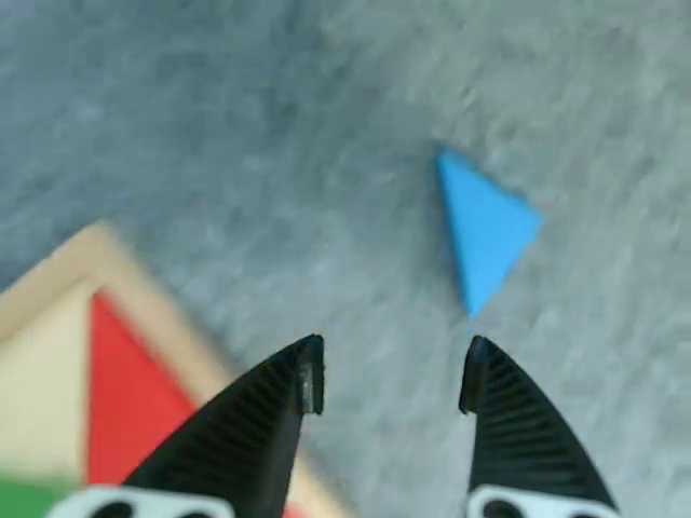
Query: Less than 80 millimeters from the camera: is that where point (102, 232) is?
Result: Nope.
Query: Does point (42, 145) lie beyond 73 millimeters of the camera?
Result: Yep.
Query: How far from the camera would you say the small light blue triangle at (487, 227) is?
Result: Close to 139 millimeters.
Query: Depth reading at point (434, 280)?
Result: Around 148 millimeters.
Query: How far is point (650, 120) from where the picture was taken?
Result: It's roughly 143 millimeters from the lens.
